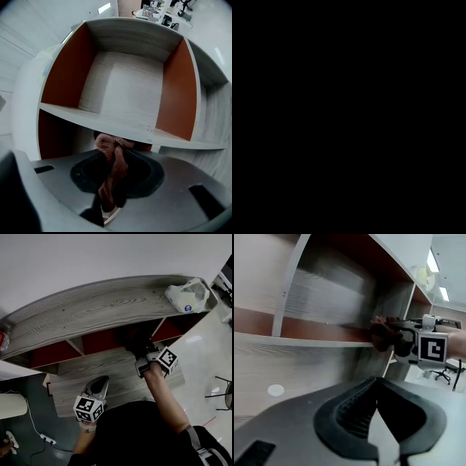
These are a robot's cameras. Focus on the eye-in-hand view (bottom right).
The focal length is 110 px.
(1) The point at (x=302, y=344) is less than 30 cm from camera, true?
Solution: Yes.
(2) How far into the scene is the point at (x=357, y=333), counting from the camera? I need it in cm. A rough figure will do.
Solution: Approximately 31 cm.
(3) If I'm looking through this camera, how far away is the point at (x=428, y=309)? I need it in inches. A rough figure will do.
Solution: Approximately 17 in.
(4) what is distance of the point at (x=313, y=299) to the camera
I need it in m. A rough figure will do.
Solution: Approximately 0.26 m.
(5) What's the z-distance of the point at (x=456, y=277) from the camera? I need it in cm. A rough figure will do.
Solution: Approximately 171 cm.
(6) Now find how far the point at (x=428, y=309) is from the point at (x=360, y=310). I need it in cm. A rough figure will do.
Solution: Approximately 37 cm.
